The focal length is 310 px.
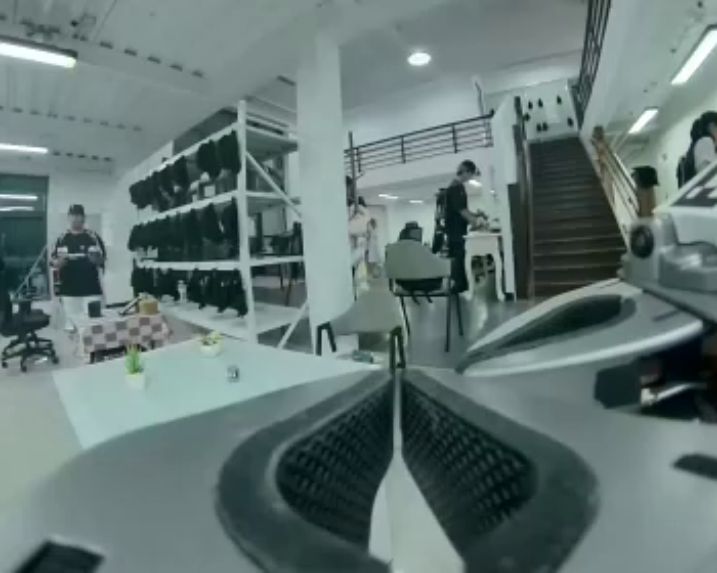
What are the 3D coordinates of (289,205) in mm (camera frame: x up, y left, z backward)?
(555, 489, -2096)

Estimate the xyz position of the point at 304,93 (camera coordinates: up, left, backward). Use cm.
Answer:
(139.1, 42.9, -195.4)

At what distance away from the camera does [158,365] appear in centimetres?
93.7

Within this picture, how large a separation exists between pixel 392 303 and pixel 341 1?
2092mm

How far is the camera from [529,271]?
318.9 centimetres

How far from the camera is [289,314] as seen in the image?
226.7cm

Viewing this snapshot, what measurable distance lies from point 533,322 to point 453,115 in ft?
25.296

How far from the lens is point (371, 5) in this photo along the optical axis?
5.208ft

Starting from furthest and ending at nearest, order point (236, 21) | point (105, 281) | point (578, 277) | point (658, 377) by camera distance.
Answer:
1. point (105, 281)
2. point (578, 277)
3. point (236, 21)
4. point (658, 377)

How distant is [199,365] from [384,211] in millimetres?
7225

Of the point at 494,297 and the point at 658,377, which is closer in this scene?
the point at 658,377

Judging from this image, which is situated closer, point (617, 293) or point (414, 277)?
point (617, 293)

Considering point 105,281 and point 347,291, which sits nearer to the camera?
point 347,291

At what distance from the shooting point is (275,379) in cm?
83.5

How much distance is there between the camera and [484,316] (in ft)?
9.419

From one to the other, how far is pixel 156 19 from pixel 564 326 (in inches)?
124.04

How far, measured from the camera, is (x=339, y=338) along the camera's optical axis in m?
2.127

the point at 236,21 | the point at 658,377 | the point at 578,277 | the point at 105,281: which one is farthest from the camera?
the point at 105,281

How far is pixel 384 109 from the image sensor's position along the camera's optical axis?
7010mm

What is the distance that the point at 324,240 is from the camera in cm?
205.3

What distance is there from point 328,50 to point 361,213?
1326 mm

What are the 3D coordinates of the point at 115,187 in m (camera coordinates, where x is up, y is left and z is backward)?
(1.576, 4.462, -4.709)

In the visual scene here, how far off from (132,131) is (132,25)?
103.03 inches
